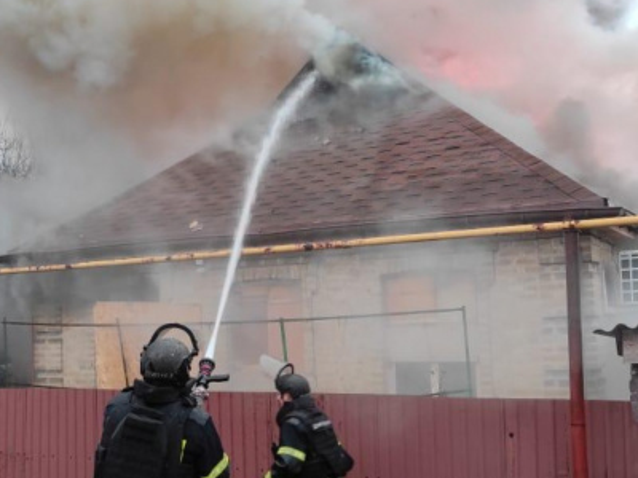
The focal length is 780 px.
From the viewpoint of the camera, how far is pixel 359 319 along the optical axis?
9.67 meters

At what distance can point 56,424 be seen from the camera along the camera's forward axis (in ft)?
22.2

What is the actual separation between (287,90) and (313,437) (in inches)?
271

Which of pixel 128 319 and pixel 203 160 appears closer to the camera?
pixel 128 319

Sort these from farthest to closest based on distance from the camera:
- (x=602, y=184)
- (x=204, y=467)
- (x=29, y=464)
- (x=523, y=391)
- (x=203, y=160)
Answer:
1. (x=203, y=160)
2. (x=602, y=184)
3. (x=523, y=391)
4. (x=29, y=464)
5. (x=204, y=467)

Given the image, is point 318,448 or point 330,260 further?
point 330,260

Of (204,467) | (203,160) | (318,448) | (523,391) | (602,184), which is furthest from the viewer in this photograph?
(203,160)

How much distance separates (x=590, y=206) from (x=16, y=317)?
8530 mm

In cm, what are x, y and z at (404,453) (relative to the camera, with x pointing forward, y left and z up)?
(539, -60, -150)

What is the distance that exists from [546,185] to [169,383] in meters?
6.28

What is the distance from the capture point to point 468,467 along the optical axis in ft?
16.9

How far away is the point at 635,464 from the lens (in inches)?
183

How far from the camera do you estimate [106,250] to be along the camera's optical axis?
1058cm

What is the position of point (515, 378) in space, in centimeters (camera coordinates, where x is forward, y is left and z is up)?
(862, -219, -155)

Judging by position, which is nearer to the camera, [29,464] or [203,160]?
[29,464]

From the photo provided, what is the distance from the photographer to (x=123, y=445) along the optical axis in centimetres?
329

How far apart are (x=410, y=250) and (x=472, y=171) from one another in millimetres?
1200

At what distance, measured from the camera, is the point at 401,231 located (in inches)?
346

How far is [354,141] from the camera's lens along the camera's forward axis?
11.2 meters

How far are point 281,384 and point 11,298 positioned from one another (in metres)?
8.19

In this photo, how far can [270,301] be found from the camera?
34.3ft

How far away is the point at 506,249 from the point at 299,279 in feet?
9.08

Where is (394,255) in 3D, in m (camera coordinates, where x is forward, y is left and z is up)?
(9.43, -0.91, -0.21)
